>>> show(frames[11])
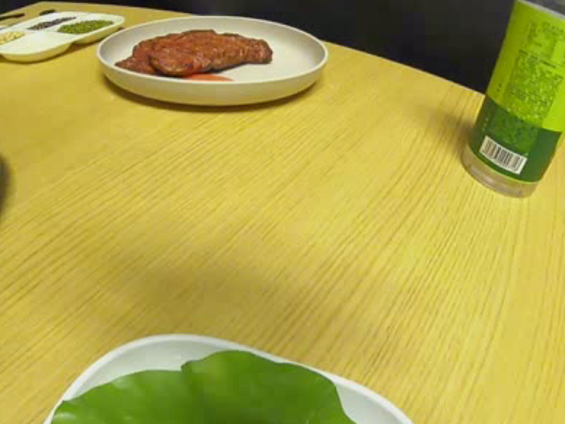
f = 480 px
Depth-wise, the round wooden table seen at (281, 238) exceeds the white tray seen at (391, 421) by 0.089m.
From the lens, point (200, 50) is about 0.395m away.
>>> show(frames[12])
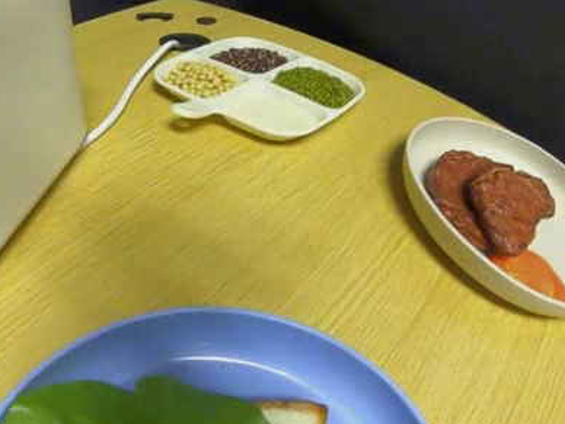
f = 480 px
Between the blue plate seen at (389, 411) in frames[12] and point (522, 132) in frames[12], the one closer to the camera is the blue plate seen at (389, 411) in frames[12].
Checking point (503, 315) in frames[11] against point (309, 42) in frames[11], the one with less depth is point (503, 315) in frames[11].
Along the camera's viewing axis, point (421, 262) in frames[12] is 0.293m out.
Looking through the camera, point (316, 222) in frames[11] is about 0.262m away.
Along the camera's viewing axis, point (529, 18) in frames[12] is 0.417m out.
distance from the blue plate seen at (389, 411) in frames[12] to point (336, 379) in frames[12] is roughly 0.029m
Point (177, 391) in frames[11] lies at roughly 0.145m from the camera.
